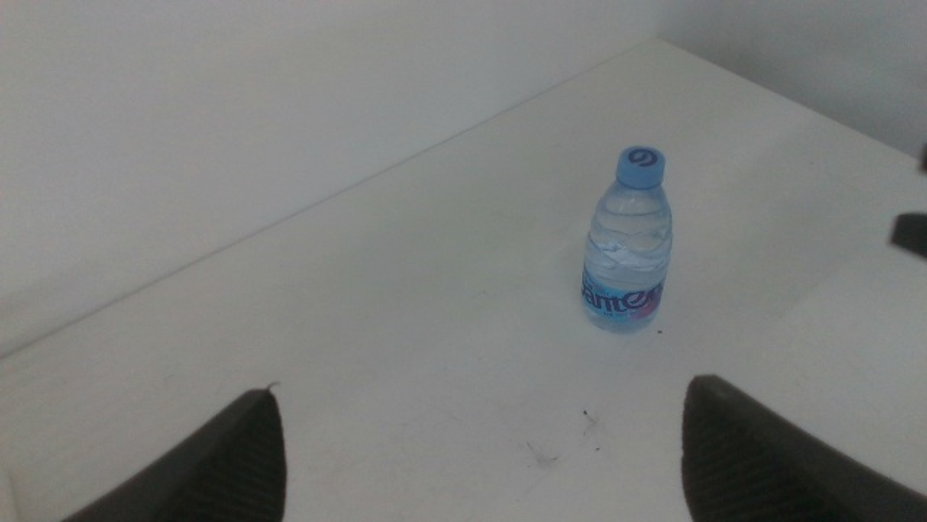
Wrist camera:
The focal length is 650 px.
The horizontal offset in the image from the tool tip to the bottle at (629, 241) is 11 cm to the right.
Ignoring sideways offset, the bottle at (629, 241) is ahead of the fingertips along the gripper's pointing direction by 33 cm.
